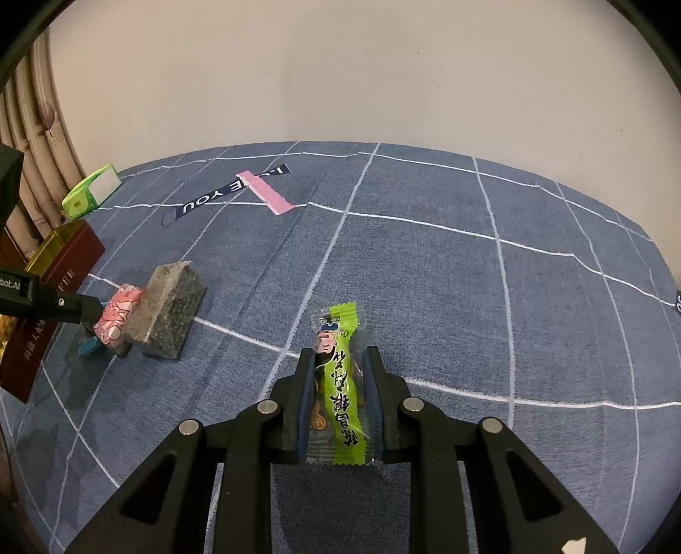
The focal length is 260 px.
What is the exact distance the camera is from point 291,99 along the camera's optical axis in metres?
0.295

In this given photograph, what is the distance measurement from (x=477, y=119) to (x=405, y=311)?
0.277 meters

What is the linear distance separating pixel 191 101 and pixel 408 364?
0.515m

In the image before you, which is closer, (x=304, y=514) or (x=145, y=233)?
(x=304, y=514)

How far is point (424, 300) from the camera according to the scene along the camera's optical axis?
149 mm

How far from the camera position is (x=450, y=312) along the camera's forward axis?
14.2cm

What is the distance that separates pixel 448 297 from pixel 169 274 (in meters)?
0.175

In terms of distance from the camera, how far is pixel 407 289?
156 millimetres

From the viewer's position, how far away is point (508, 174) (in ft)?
0.817

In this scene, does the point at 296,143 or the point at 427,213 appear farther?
the point at 296,143

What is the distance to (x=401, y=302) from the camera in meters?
0.150

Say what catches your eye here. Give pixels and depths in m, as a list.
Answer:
- green-striped snack bar (340,383): 0.101 m

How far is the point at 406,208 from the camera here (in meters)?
0.209

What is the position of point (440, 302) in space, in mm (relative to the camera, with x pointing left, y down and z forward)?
(-60, 7, 148)

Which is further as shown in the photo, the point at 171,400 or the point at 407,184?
the point at 407,184

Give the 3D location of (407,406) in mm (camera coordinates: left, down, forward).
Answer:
(-21, 36, 74)

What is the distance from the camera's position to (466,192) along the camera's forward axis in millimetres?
223

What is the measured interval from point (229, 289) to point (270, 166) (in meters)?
0.195
